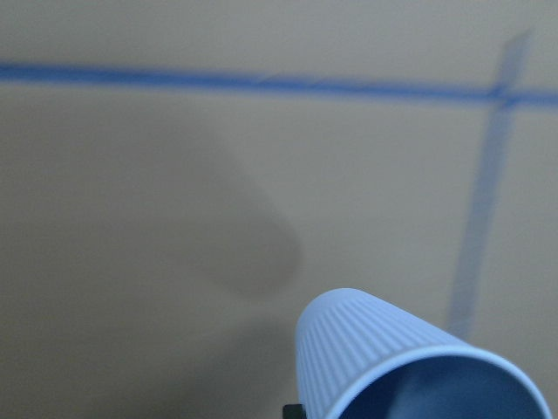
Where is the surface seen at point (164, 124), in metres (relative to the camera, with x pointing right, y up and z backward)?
(-0.079, 0.060, -0.278)

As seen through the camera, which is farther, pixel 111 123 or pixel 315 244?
pixel 315 244

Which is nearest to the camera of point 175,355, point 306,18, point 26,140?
point 26,140

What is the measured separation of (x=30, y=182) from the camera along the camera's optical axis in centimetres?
26.9

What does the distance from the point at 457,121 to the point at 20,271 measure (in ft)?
1.12

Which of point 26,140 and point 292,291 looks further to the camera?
point 292,291

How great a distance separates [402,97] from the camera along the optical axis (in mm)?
309

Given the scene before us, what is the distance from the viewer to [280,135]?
29.6 centimetres

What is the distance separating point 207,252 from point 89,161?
0.335ft

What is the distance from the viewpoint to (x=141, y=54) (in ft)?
0.88

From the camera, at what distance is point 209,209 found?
29.4 cm

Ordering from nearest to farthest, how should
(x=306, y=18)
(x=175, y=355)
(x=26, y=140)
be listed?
(x=26, y=140) < (x=306, y=18) < (x=175, y=355)

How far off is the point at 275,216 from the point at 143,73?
0.441ft

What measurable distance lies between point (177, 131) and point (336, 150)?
0.12 meters

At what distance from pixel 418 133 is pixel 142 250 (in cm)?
22.8

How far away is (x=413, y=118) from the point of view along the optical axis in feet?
1.03

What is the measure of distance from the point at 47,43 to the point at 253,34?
0.432ft

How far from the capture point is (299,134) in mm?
299

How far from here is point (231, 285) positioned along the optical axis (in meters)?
0.30

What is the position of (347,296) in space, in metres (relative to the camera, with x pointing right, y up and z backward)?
(0.038, -0.047, -0.223)

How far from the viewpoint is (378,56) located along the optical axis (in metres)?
0.30

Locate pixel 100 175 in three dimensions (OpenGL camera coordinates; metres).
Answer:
(-0.122, 0.024, -0.277)

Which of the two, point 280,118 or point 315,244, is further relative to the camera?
point 315,244
